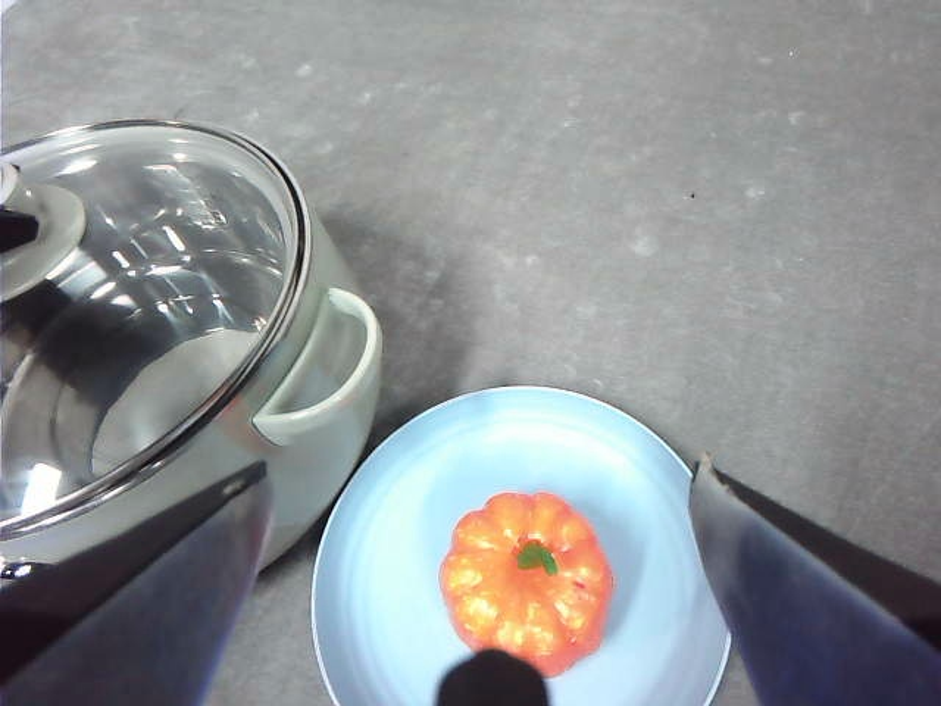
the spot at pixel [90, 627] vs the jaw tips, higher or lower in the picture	lower
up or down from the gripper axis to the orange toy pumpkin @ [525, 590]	down
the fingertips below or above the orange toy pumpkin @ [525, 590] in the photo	above
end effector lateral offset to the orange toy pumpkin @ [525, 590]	right: 19 millimetres
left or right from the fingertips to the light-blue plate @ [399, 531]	left
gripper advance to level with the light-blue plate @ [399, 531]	185 millimetres
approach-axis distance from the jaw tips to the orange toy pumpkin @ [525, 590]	111 millimetres
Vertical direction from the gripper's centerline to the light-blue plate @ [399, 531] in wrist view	down
